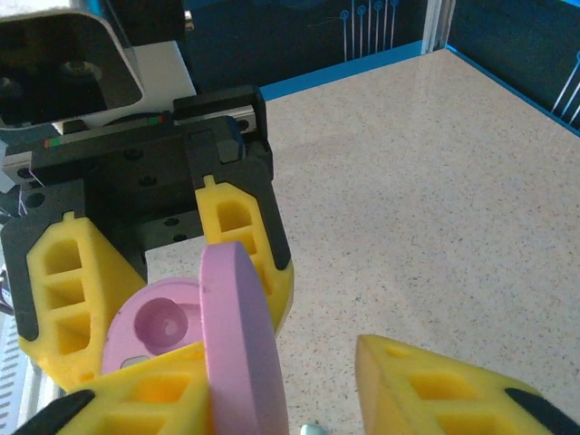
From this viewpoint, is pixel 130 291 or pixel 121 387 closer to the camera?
pixel 121 387

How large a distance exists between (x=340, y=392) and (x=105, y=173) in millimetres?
313

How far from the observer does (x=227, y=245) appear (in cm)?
8.4

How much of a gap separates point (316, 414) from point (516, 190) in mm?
391

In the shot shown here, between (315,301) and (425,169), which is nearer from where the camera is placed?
(315,301)

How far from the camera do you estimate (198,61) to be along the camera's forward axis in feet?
2.24

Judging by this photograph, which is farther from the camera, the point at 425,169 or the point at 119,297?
the point at 425,169

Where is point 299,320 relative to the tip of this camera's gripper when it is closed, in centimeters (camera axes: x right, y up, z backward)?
(0.8, -7.8, -31.0)

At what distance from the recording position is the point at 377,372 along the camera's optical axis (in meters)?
0.07

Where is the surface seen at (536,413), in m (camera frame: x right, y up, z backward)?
(0.039, -0.030, -0.055)

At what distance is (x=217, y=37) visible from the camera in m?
0.66

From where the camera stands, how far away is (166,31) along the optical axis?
3.66 inches

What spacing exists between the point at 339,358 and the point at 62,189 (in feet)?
1.06

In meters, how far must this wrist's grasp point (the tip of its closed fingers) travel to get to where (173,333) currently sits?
0.04

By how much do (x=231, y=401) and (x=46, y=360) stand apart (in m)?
0.07

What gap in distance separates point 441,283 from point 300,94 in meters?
0.46

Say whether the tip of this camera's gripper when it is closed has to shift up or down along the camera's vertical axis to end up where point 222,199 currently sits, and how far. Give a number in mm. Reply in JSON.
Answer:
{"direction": "up", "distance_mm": 42}

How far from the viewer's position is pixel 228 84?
73.6cm

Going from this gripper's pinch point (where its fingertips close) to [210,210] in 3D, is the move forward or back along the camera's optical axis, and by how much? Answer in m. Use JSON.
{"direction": "forward", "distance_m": 0.022}

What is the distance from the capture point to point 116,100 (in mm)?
97

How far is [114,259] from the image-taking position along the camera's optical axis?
122 mm

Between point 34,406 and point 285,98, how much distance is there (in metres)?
0.61

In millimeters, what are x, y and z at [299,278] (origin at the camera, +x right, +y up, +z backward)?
(10, -71, -437)

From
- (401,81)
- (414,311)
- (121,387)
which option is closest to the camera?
(121,387)

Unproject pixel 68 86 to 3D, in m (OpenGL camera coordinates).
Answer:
(-0.055, 0.033, -0.087)

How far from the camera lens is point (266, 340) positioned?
82 millimetres

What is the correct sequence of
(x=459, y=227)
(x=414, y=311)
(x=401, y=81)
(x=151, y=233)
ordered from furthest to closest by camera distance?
(x=401, y=81) > (x=459, y=227) > (x=414, y=311) > (x=151, y=233)
